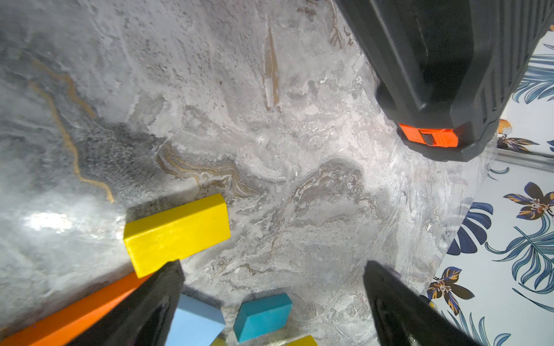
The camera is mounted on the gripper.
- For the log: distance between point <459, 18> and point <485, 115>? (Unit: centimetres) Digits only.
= 9.8
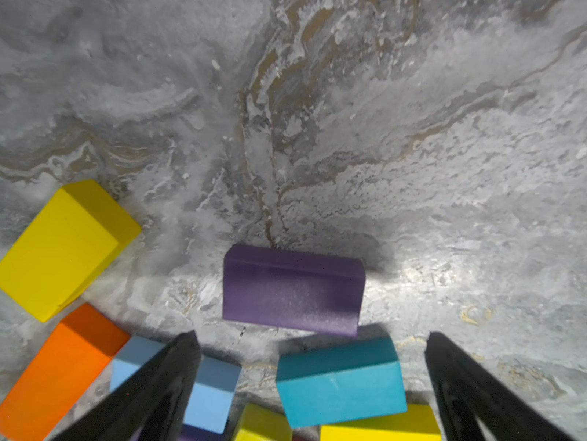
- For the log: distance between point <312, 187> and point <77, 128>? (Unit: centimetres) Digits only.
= 10.3
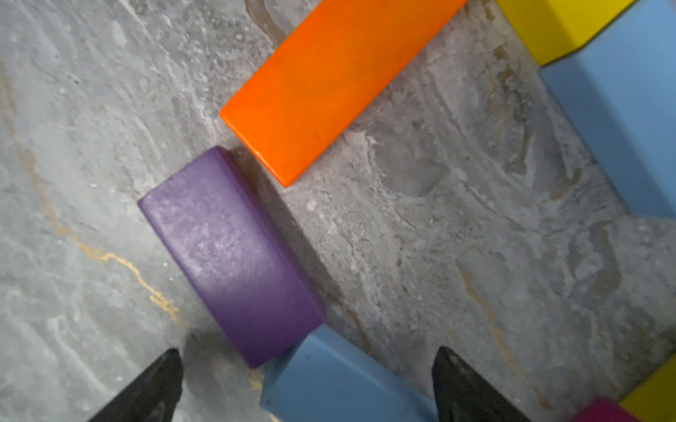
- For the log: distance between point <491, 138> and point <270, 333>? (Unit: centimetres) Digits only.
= 9.8
